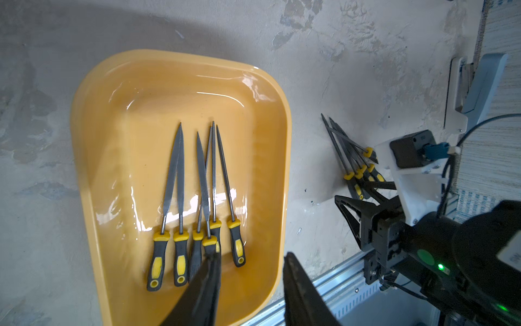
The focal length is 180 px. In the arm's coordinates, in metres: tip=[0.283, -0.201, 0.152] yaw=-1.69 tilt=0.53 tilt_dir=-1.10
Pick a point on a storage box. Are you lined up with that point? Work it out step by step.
Storage box: at (174, 104)
Going straight down, the gripper lands at: (204, 184)
Offset right in the picture ≈ -0.024 m
Offset up in the picture ≈ 0.086 m
Picture right, in the arm's axes = (cos(yaw), sin(yaw)) = (cos(-1.69), sin(-1.69)) = (-0.119, -0.993)
Picture up, in the arm's axes = (-sin(yaw), cos(yaw)) = (0.993, -0.119)
Move = offset right · picture right + offset up · picture up = -0.024 · (-0.119, -0.993) + 0.086 · (0.993, -0.119) = (0.088, 0.014) m
Goal = tip + move = (0.283, -0.201) + (0.088, 0.014) = (0.371, -0.187) m
Distance to move = √(0.088² + 0.014²) = 0.089 m
Lined up (within 0.02 m)? 0.089 ≥ 0.02, so no
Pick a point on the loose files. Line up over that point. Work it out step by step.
Loose files: at (359, 174)
Going straight down, the gripper lands at: (204, 184)
Offset right in the picture ≈ 0.266 m
Offset up in the picture ≈ -0.017 m (measured in the arm's xy plane; from this camera angle, the point appears above the landing spot)
Picture right, in the arm's axes = (cos(yaw), sin(yaw)) = (cos(-1.69), sin(-1.69)) = (-0.119, -0.993)
Picture up, in the arm's axes = (-sin(yaw), cos(yaw)) = (0.993, -0.119)
Move = offset right · picture right + offset up · picture up = 0.266 · (-0.119, -0.993) + (-0.017) · (0.993, -0.119) = (-0.049, -0.262) m
Goal = tip + move = (0.283, -0.201) + (-0.049, -0.262) = (0.234, -0.463) m
Distance to move = √((-0.049)² + (-0.262)²) = 0.267 m
Lined up already (within 0.02 m)? 0.267 ≥ 0.02, so no
